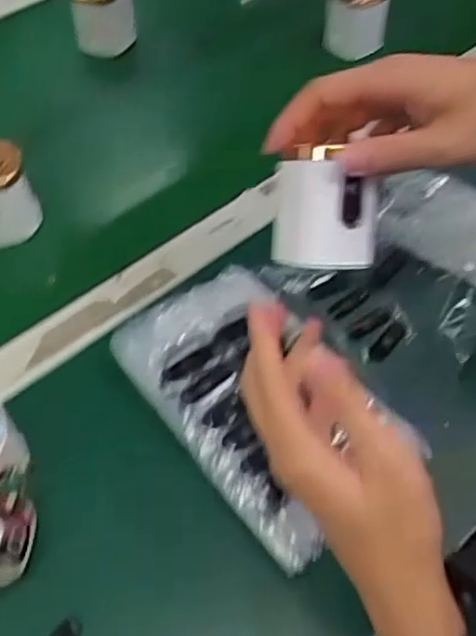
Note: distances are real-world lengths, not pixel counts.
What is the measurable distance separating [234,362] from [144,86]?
1.494 ft

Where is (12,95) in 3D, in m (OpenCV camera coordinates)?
(-0.249, -0.246, 0.767)

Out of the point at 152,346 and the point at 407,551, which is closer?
the point at 407,551

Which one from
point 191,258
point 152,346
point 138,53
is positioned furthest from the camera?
point 138,53

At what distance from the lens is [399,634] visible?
34.3 centimetres

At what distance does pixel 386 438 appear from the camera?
0.357 m

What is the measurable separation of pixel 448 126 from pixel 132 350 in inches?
11.10

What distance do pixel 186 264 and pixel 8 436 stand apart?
219 mm

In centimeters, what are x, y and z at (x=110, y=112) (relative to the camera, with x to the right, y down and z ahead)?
(-15.0, -24.2, 81.5)

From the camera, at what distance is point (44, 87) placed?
2.548 feet

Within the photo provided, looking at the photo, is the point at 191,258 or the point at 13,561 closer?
the point at 13,561

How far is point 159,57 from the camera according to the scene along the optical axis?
0.814 m

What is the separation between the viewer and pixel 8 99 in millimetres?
765

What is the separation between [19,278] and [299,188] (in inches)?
19.05

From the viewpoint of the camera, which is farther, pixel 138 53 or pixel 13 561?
pixel 138 53

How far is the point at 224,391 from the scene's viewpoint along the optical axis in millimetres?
490

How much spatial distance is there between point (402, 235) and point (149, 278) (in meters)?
0.219

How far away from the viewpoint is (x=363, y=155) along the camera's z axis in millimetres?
391

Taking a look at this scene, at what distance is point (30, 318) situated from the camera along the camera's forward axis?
2.692ft

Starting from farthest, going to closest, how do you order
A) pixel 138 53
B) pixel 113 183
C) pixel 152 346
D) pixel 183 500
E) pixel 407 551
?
pixel 113 183
pixel 138 53
pixel 183 500
pixel 152 346
pixel 407 551

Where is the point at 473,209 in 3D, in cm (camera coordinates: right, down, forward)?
(19.8, -9.1, 57.3)

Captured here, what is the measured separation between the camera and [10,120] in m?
0.776

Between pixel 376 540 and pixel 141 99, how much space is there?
0.629 meters
